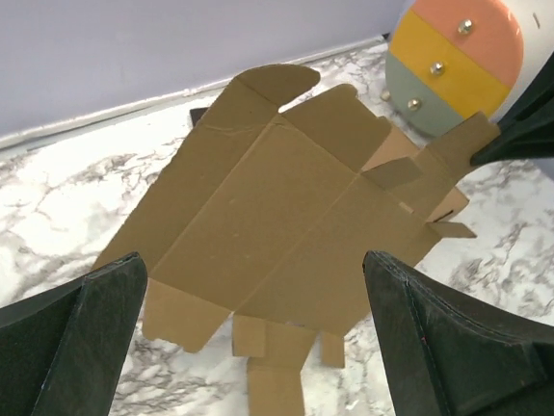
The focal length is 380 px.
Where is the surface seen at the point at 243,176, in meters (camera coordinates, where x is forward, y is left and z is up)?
(0.274, 0.024, 0.023)

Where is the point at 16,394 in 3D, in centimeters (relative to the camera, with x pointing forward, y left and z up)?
(7.2, 5.1, -3.7)

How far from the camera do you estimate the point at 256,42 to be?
27.89 inches

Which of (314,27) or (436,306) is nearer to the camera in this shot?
(436,306)

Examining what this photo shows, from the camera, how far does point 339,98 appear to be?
0.821 ft

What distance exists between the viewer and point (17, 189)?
1.651ft

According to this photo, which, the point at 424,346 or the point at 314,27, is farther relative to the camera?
the point at 314,27

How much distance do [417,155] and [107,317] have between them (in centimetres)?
29.5

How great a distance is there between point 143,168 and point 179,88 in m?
0.193

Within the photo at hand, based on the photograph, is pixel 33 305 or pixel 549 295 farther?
pixel 549 295

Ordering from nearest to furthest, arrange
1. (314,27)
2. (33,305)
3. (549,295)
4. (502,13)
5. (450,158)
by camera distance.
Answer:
(33,305)
(450,158)
(502,13)
(549,295)
(314,27)

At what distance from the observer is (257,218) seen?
0.302 m

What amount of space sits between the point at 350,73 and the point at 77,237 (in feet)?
2.021

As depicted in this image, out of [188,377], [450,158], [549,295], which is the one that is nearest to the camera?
[450,158]

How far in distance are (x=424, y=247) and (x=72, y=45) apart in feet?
1.714

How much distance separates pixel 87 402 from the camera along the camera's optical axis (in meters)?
0.100

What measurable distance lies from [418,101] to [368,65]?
202 mm

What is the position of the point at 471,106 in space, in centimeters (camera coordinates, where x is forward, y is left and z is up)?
(61.2, -31.5, 16.5)

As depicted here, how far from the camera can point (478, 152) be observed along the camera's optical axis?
1.172 ft

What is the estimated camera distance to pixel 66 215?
1.629 feet

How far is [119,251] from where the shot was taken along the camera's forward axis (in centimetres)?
27.5

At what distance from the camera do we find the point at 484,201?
67.0cm

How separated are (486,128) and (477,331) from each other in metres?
0.316
